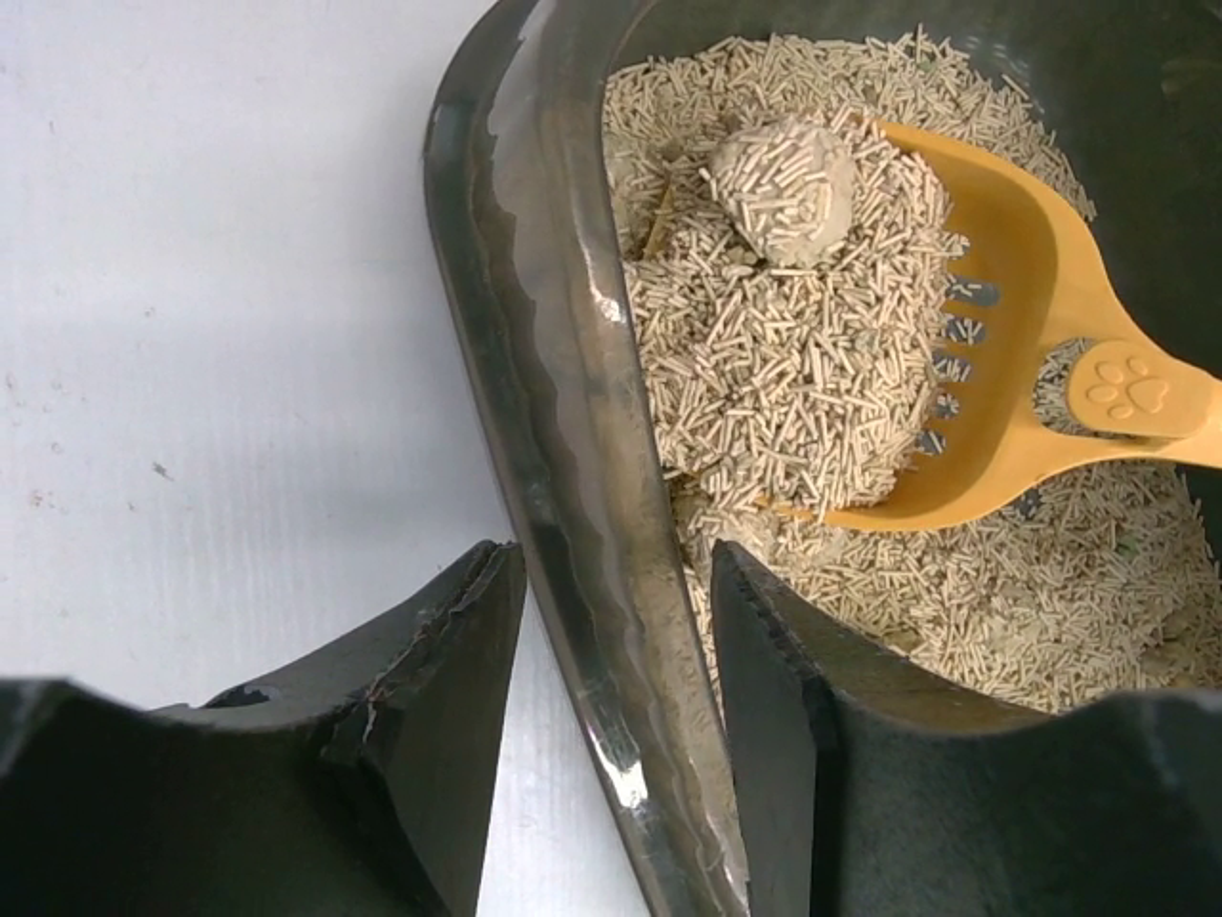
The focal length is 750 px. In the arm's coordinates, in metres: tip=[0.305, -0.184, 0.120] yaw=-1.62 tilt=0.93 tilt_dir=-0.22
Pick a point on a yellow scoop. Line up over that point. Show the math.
Yellow scoop: pixel (1033, 253)
Where the gripper would land: (595, 549)
Offset right in the picture: about 0.117 m
Offset up in the picture: about 0.076 m
Picture right, in the arm's axes = (cos(yaw), sin(yaw)) = (cos(-1.62), sin(-1.62)) = (-0.049, -0.999)
Picture up, in the arm's axes = (-sin(yaw), cos(yaw)) = (0.999, -0.049)
Move = offset right * picture right + offset up * picture up = 0.117 * (-0.049, -0.999) + 0.076 * (0.999, -0.049) = (0.070, -0.121) m
Goal = tip + move = (0.305, -0.184) + (0.070, -0.121) = (0.375, -0.305) m
Length of the move = sqrt(0.070^2 + (-0.121)^2) = 0.140 m
Lined up to begin with (within 0.02 m)? 0.140 >= 0.02, so no
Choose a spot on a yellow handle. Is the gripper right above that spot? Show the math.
Yellow handle: pixel (1131, 390)
Where the gripper would land: (595, 549)
Offset right in the picture: about 0.123 m
Offset up in the picture: about 0.037 m
Picture right, in the arm's axes = (cos(yaw), sin(yaw)) = (cos(-1.62), sin(-1.62)) = (-0.049, -0.999)
Picture up, in the arm's axes = (-sin(yaw), cos(yaw)) = (0.999, -0.049)
Move = offset right * picture right + offset up * picture up = 0.123 * (-0.049, -0.999) + 0.037 * (0.999, -0.049) = (0.031, -0.125) m
Goal = tip + move = (0.305, -0.184) + (0.031, -0.125) = (0.336, -0.309) m
Length of the move = sqrt(0.031^2 + (-0.125)^2) = 0.129 m
Lined up (within 0.02 m)? 0.129 >= 0.02, so no
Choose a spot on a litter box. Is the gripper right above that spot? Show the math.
Litter box: pixel (1121, 77)
Where the gripper would land: (595, 549)
Offset right in the picture: about 0.187 m
Offset up in the picture: about 0.152 m
Picture right, in the arm's axes = (cos(yaw), sin(yaw)) = (cos(-1.62), sin(-1.62)) = (-0.049, -0.999)
Picture up, in the arm's axes = (-sin(yaw), cos(yaw)) = (0.999, -0.049)
Move = offset right * picture right + offset up * picture up = 0.187 * (-0.049, -0.999) + 0.152 * (0.999, -0.049) = (0.143, -0.194) m
Goal = tip + move = (0.305, -0.184) + (0.143, -0.194) = (0.448, -0.378) m
Length of the move = sqrt(0.143^2 + (-0.194)^2) = 0.241 m
Lined up (within 0.02 m)? 0.241 >= 0.02, so no
